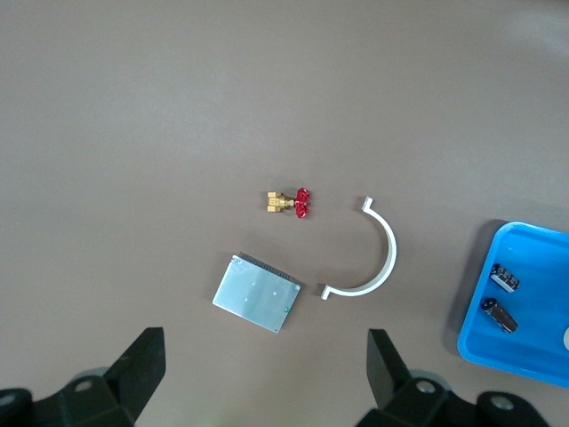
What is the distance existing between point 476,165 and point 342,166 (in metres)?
0.232

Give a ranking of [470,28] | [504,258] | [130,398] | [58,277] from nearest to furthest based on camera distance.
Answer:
1. [130,398]
2. [470,28]
3. [504,258]
4. [58,277]

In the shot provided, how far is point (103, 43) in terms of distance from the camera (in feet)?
1.965

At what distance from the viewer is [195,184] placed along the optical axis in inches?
24.53

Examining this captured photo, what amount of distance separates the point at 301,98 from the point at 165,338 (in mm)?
515

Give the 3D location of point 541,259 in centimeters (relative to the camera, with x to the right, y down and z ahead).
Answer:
(45.4, 7.5, 61.0)

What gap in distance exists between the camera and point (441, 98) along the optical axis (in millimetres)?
586

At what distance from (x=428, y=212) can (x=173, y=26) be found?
1.810ft

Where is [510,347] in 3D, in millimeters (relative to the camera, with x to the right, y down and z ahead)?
(412, 240, 630)

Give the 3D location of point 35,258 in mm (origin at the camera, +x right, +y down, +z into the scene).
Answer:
(-482, 79, 653)

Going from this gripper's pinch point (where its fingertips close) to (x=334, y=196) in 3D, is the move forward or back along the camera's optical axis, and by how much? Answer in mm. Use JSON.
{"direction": "forward", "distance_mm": 451}

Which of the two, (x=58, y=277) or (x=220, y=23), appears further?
(x=58, y=277)

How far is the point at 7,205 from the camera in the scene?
2.105 feet

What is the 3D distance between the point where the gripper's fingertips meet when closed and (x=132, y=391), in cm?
6.2

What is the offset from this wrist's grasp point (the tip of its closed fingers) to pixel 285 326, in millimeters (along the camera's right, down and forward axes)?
(7, 143, 484)

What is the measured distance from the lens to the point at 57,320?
666 millimetres

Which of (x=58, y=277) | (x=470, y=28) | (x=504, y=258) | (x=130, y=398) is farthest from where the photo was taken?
(x=58, y=277)

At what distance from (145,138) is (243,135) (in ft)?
0.581

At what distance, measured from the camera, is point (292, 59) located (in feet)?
1.933

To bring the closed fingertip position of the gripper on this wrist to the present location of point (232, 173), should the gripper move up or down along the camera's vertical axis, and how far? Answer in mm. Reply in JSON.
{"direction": "up", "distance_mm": 141}

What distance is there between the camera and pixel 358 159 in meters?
0.605

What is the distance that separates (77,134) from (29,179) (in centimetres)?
12.6

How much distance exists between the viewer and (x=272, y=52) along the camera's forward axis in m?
0.589

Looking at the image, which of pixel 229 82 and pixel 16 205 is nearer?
pixel 229 82

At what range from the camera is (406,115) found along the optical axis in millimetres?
592

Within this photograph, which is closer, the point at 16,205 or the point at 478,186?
the point at 478,186

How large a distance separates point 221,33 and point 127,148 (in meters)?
0.262
